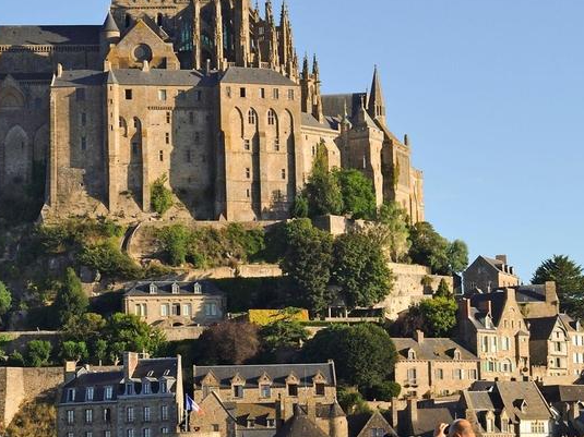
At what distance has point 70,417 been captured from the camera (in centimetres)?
7471

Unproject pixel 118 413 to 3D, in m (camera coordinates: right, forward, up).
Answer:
(-7.22, 73.64, -8.15)

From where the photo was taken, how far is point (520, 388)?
7676 centimetres

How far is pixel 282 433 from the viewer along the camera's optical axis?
7035 cm

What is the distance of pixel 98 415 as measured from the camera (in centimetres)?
7417

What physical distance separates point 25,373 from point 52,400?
178cm

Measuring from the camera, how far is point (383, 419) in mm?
73275

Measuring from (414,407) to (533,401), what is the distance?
17.6 ft

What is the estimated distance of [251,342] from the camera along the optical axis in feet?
260

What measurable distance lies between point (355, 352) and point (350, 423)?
3.82 metres

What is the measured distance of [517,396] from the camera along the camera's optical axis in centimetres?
7577

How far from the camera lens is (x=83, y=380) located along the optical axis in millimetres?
76329

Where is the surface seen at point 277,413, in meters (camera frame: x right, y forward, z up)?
(-0.58, 72.67, -8.06)

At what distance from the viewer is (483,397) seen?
74447 mm

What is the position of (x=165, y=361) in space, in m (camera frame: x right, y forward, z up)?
(-5.38, 75.15, -6.09)
